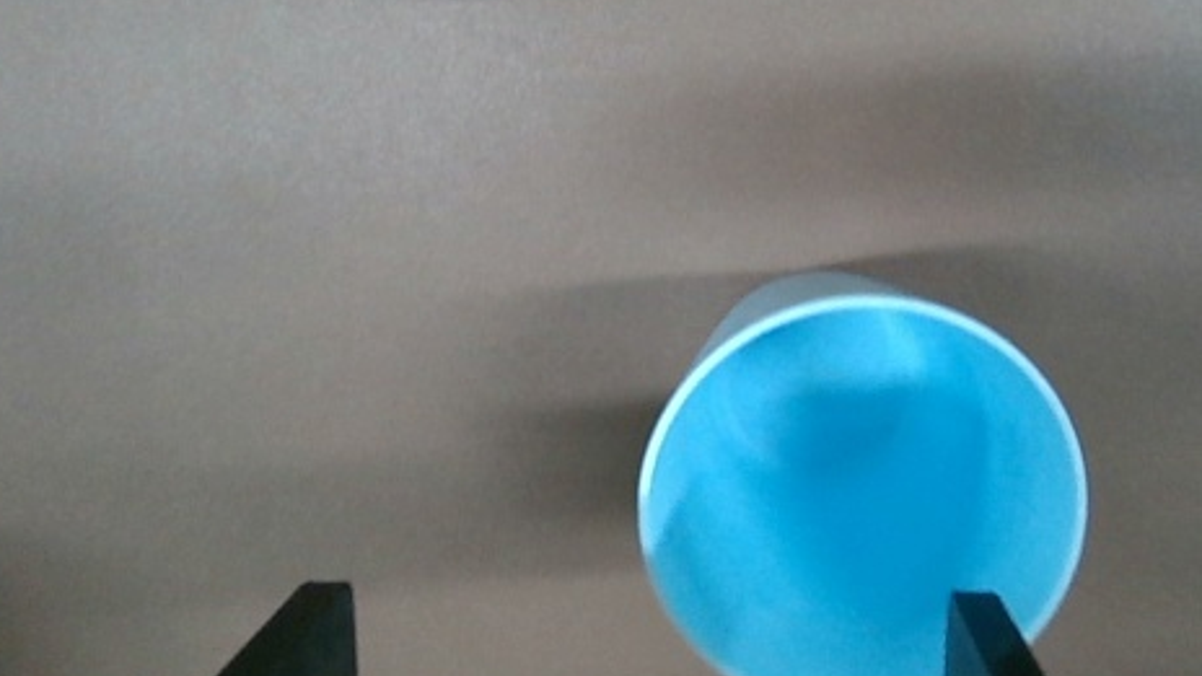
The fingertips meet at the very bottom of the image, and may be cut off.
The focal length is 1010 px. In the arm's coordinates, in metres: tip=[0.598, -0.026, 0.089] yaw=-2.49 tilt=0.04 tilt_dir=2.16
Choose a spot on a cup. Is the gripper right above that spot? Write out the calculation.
Cup: at (858, 459)
Spot straight below the gripper: (657, 608)
Gap right in the picture ≈ 0.047 m
Gap up in the picture ≈ 0.001 m
Picture right, in the arm's axes = (cos(yaw), sin(yaw)) = (cos(-2.49), sin(-2.49)) = (-0.795, -0.606)
Picture up, in the arm's axes = (-sin(yaw), cos(yaw)) = (0.606, -0.795)
Move = gap right × picture right + gap up × picture up = 0.047 × (-0.795, -0.606) + 0.001 × (0.606, -0.795) = (-0.037, -0.029) m
Target = tip + move = (0.598, -0.026) + (-0.037, -0.029) = (0.561, -0.055) m
Length of the move = √((-0.037)² + (-0.029)²) = 0.047 m
Lined up (within 0.02 m)? 0.047 ≥ 0.02, so no
